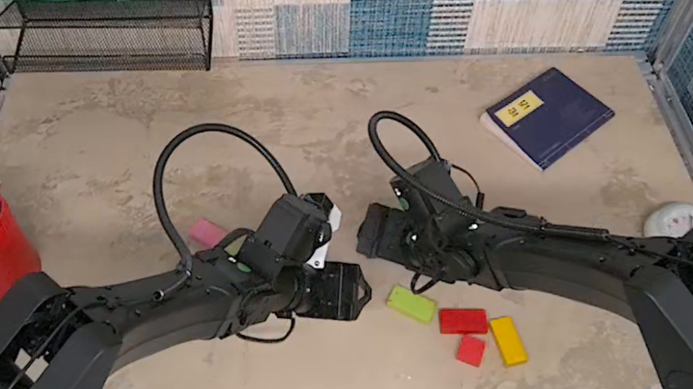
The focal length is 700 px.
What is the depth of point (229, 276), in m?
0.69
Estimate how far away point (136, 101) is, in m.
1.19
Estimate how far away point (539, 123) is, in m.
1.14
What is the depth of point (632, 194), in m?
1.06
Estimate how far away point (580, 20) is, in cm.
122.5
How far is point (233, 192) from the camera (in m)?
1.06
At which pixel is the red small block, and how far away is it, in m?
(471, 350), 0.905 m
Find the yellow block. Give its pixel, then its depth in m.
(512, 346), 0.902 m
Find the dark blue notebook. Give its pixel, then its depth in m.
(550, 114), 1.148 m
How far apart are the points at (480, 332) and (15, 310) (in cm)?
62.8
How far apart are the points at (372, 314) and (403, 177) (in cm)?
28.8
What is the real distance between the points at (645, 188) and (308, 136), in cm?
52.5
